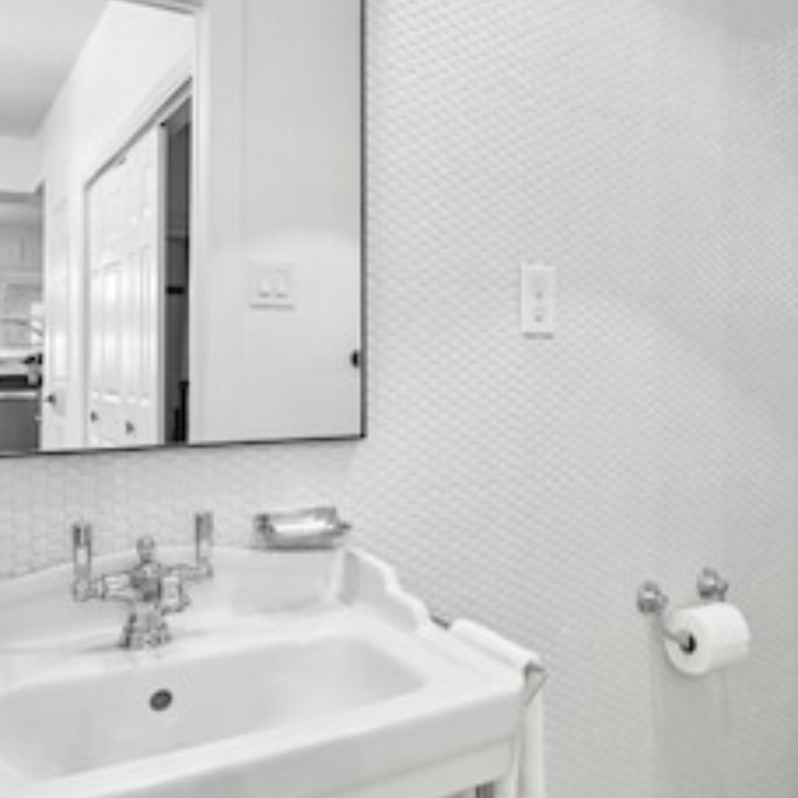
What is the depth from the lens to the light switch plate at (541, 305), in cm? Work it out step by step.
Edges: (538, 263), (538, 338)
Physical size across the line of sight: about 12.6 cm
Apparent size = 338 - 263 = 75 px
Focal length: about 960 px
Depth = focal length * physical size / apparent size = 960 * 12.6 / 75 = 161.3 cm
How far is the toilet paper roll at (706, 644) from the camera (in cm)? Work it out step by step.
Edges: (662, 639), (751, 639)
Physical size across the line of sight: about 15.4 cm
Apparent size = 751 - 662 = 89 px
Depth = focal length * physical size / apparent size = 960 * 15.4 / 89 = 166.1 cm
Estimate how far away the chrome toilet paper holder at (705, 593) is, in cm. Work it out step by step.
Edges: (708, 566), (660, 623)
Physical size across the line of sight: about 13.4 cm
Apparent size = sqrt((708 - 660)^2 + (623 - 566)^2) = 75 px
Depth = focal length * physical size / apparent size = 960 * 13.4 / 75 = 171.5 cm
